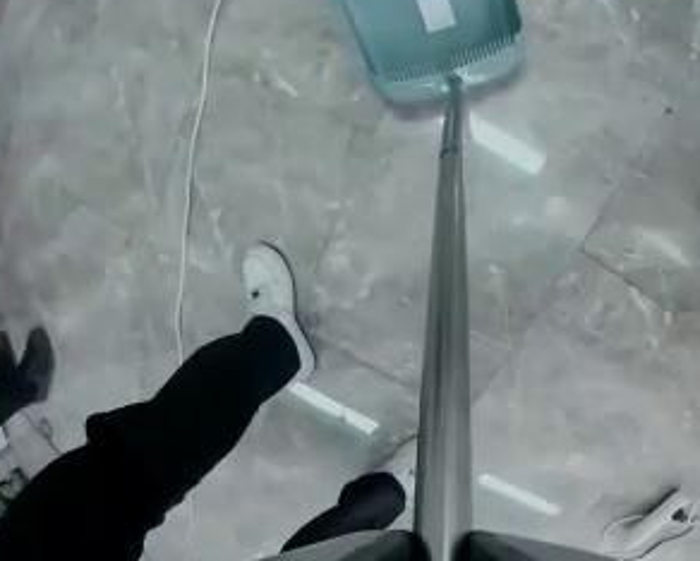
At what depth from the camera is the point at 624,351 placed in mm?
538

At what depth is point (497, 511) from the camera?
689 mm

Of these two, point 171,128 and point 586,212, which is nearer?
point 586,212

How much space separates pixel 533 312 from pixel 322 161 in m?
0.466

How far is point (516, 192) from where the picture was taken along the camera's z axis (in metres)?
0.566

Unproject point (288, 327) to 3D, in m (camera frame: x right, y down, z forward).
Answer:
(-0.121, 0.089, 0.719)

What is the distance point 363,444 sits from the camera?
0.761 metres

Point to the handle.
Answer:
[439, 339]

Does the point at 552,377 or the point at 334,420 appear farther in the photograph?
the point at 334,420

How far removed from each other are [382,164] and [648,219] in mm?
468

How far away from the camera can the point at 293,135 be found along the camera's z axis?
67.9 cm

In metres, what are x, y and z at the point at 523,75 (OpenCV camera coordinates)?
(0.262, -0.346, 0.528)

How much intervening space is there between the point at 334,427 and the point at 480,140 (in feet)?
2.129

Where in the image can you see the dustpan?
[427,13]

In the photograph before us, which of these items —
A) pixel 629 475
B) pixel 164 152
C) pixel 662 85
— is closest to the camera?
pixel 662 85

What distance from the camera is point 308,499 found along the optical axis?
2.794 feet

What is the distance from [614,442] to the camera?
56.6cm

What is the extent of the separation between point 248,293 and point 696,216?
848mm

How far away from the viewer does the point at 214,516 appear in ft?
3.293
